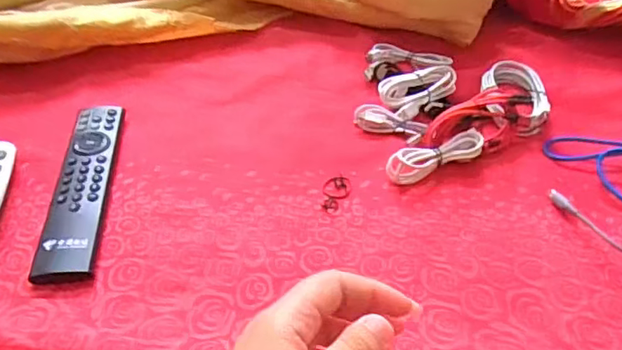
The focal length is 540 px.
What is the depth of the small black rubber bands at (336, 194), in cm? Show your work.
Edges: (346, 177), (322, 209)
True size across the view ≈ 3.2 cm
Size in the image = √((346 - 322)² + (209 - 177)²) = 40 px
Distance from the camera = focal length × true size / size in the image = 540 × 3.2 / 40 = 43.2 cm
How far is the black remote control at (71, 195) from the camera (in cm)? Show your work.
Edges: (109, 105), (58, 282)
True size across the view ≈ 14.8 cm
Size in the image = √((109 - 58)² + (282 - 105)²) = 184 px
Distance from the camera = focal length × true size / size in the image = 540 × 14.8 / 184 = 43.4 cm
